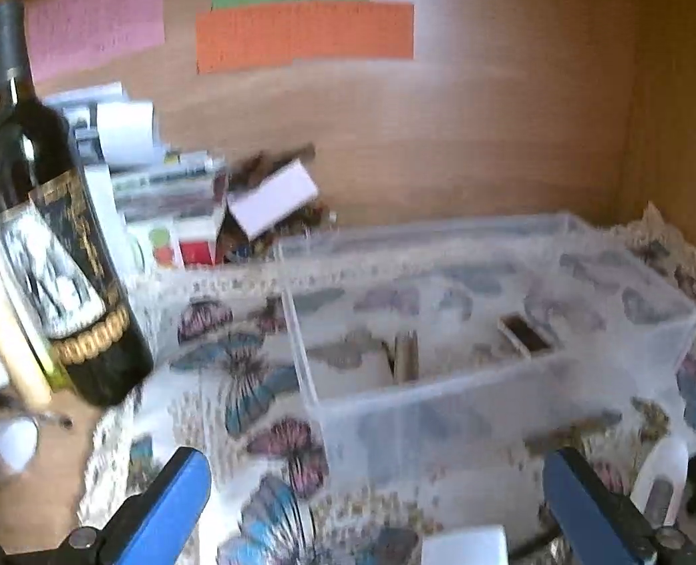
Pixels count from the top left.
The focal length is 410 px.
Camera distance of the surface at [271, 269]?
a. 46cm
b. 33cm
b.
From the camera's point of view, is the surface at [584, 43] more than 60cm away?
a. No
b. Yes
a.
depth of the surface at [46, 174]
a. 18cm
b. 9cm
a.
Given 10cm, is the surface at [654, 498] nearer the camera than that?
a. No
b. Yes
a.
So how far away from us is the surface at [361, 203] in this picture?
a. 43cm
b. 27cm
a.
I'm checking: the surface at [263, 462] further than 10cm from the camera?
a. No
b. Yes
b.
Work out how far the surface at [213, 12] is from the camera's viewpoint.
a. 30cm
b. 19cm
a.
